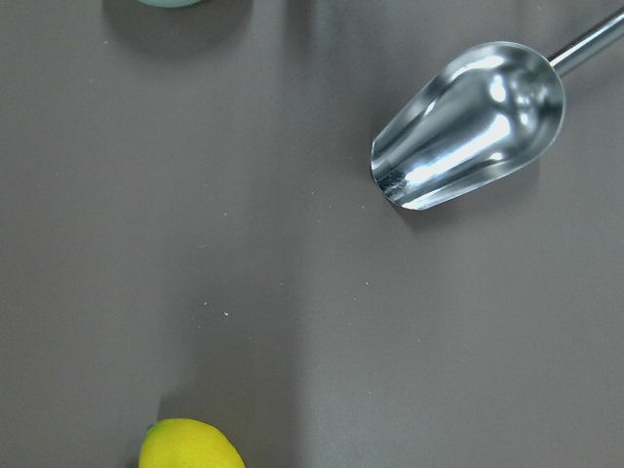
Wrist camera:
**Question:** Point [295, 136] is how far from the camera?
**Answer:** 0.383 meters.

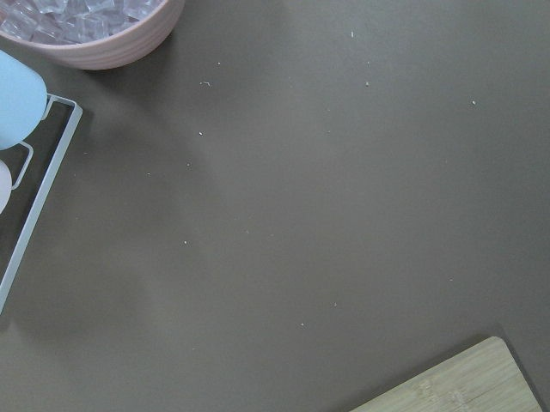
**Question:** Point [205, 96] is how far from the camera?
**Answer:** 0.412 meters.

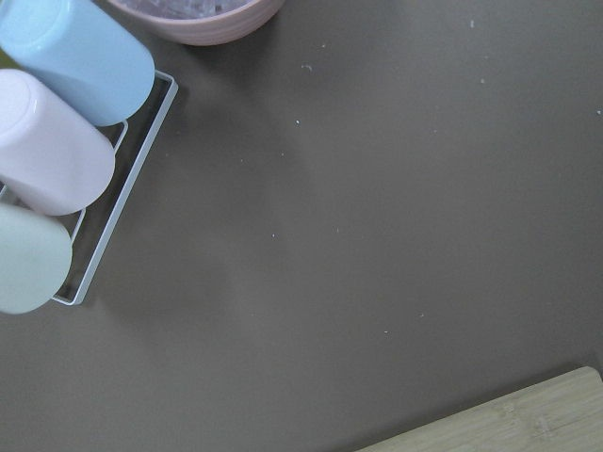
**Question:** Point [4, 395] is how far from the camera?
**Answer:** 0.395 meters.

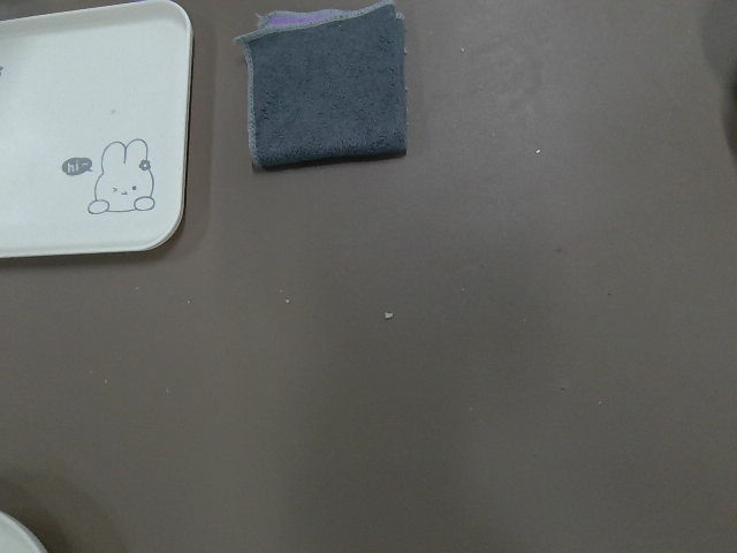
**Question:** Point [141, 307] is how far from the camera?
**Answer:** 0.418 meters.

